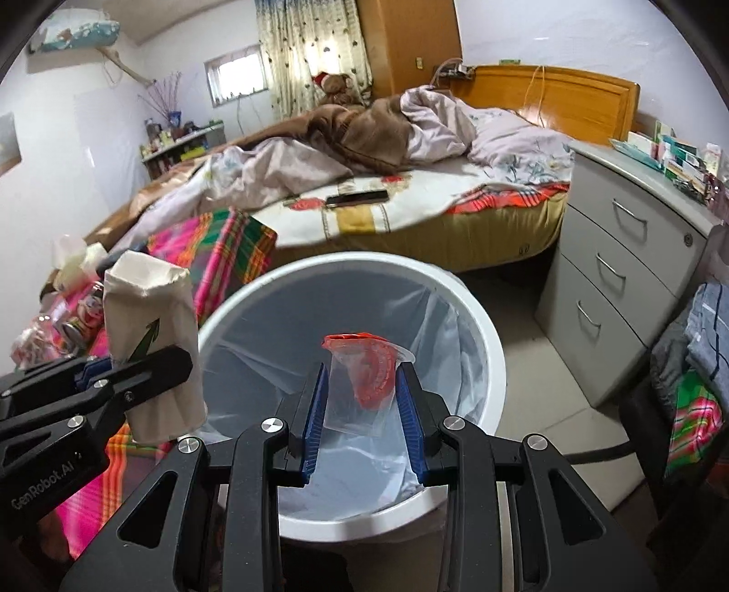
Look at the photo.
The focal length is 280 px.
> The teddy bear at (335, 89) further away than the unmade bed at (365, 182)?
Yes.
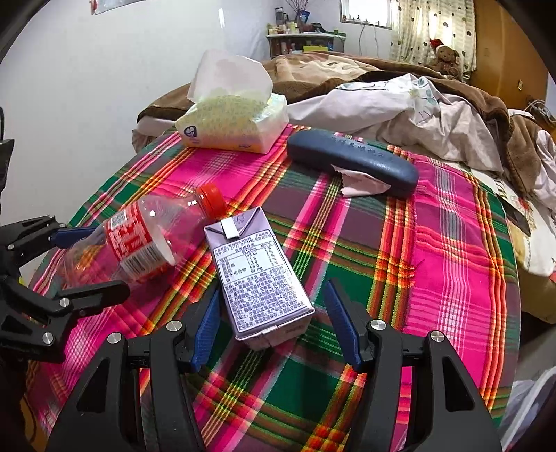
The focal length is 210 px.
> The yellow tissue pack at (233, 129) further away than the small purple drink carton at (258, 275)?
Yes.
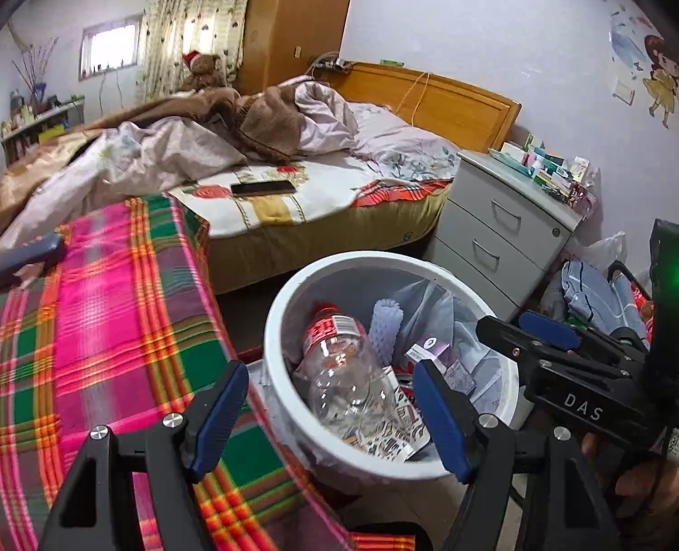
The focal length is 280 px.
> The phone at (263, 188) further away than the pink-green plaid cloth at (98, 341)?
Yes.
